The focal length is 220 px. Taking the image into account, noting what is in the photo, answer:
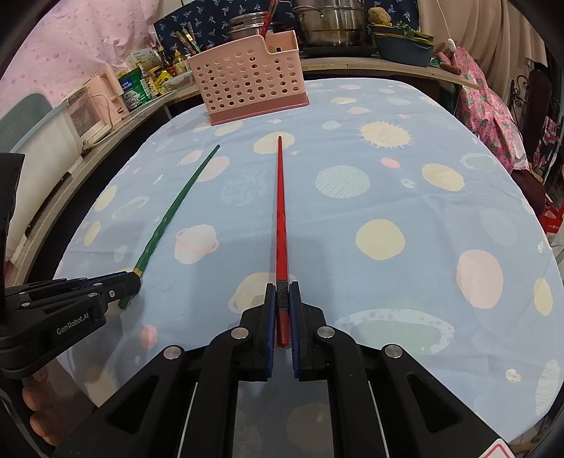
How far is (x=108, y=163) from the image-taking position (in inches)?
17.89

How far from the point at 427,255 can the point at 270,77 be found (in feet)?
1.11

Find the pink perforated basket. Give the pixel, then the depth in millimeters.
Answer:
[247,81], 290 millimeters

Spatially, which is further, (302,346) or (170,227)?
(170,227)

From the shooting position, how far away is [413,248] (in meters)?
0.13

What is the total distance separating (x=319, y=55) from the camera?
596 mm

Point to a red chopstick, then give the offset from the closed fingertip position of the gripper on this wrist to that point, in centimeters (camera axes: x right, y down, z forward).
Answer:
(282, 215), offset (-0.2, -5.3, 3.9)

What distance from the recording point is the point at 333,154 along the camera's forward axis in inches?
8.43

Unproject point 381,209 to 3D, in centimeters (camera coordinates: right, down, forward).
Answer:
(7.6, -2.1, 15.7)

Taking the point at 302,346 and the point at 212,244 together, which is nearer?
the point at 302,346

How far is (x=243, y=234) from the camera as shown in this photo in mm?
171

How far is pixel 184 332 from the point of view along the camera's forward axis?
0.421 feet

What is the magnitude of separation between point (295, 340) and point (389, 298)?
7.1 centimetres

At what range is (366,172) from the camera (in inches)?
7.35

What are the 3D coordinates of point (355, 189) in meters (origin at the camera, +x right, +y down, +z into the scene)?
(0.062, -0.040, 0.176)

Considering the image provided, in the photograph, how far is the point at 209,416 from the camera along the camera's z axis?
38mm

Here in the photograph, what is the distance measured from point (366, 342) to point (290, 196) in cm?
13.1

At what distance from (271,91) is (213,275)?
313 mm

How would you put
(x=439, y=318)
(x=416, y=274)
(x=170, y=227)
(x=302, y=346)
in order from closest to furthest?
(x=302, y=346)
(x=439, y=318)
(x=416, y=274)
(x=170, y=227)
